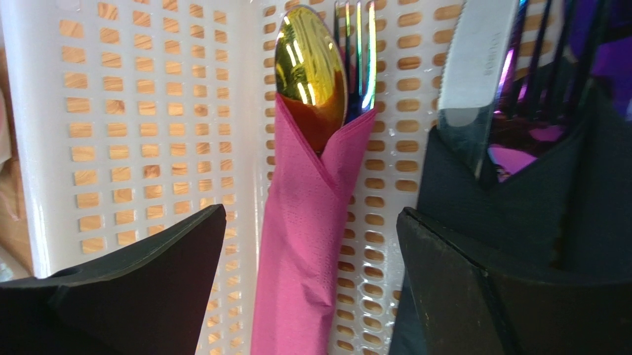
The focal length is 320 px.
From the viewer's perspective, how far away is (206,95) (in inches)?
7.05

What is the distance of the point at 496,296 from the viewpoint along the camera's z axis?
0.07 m

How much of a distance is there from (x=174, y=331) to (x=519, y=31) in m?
0.16

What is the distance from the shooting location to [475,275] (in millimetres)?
79

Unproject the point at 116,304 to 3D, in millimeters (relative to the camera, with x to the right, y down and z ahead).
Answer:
(-43, 28, 70)

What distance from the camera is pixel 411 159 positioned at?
0.15m

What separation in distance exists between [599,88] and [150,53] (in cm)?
18.9

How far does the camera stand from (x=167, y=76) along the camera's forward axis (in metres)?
0.16

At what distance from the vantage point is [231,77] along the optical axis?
18.8 centimetres

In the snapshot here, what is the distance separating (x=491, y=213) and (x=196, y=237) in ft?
0.38

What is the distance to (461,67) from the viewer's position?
0.14 m

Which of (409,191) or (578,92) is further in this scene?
(409,191)

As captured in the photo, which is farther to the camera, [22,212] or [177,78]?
[22,212]

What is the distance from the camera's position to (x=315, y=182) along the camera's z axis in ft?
0.46

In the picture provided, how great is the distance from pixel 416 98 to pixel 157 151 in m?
0.13

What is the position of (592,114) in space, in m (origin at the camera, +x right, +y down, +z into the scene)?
(0.098, -0.022, 0.110)

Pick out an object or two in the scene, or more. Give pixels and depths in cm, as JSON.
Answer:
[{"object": "basket", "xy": [133, 111], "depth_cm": 15.4}, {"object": "spoon", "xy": [310, 74], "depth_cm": 14.7}]

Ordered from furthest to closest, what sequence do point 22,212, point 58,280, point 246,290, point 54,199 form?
1. point 22,212
2. point 246,290
3. point 54,199
4. point 58,280
